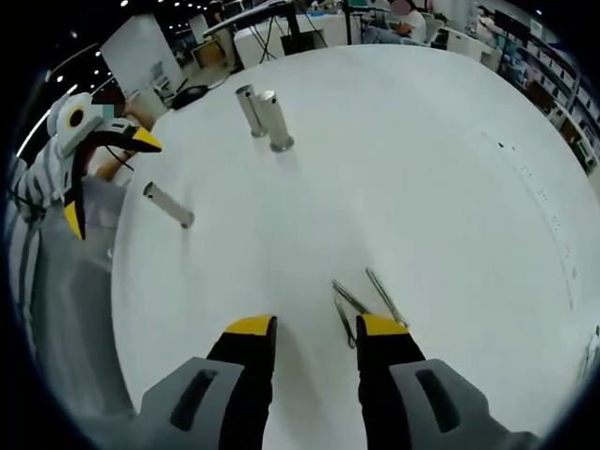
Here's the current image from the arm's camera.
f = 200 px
Operator: Estimate the camera's range to the surface at (377, 233). Reply in plain English.
Robot: 0.141 m, roughly.
Operator: ok so the surface at (401, 153) and the surface at (371, 286), which one is further away from the camera in this shot
Reply in plain English.
Robot: The surface at (401, 153).
Operator: Under 0.1 m from the camera, the surface at (203, 203)? (yes/no)
Robot: no
Operator: which one is more distant the surface at (426, 91) or the surface at (152, 148)
Reply in plain English.
Robot: Probably the surface at (426, 91).
Operator: How far away does the surface at (473, 278) sit from the point where this was shot? Reply in plain English.
Robot: I'd estimate 0.107 m.
Operator: How far off is the surface at (203, 203) from the surface at (377, 233)? Reply in plain English.
Robot: Straight line: 0.169 m.
Operator: Using depth, how far is the surface at (401, 153) from the surface at (152, 148)? Reply in plain English.
Robot: Straight line: 0.280 m.
